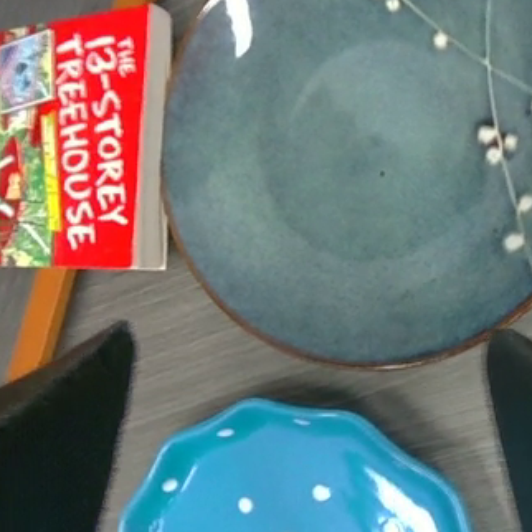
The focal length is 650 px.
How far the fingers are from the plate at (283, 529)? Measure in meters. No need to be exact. 0.20
